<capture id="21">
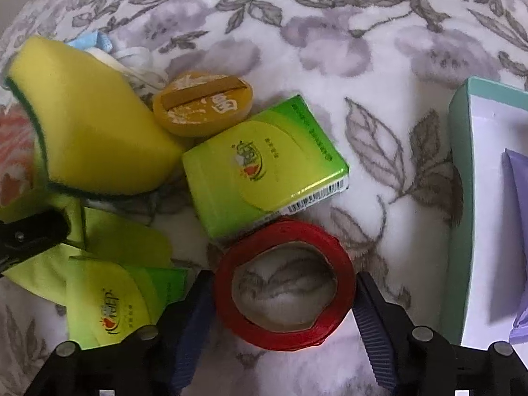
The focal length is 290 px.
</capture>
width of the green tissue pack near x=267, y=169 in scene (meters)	0.06
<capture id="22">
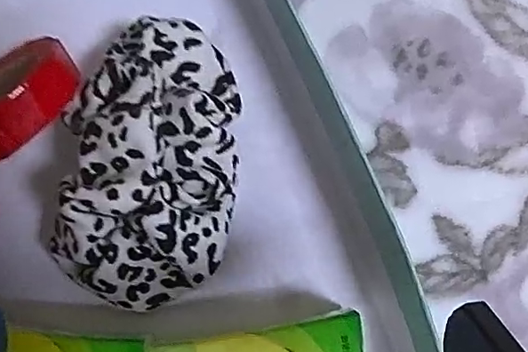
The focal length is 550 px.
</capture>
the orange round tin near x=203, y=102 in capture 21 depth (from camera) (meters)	0.13
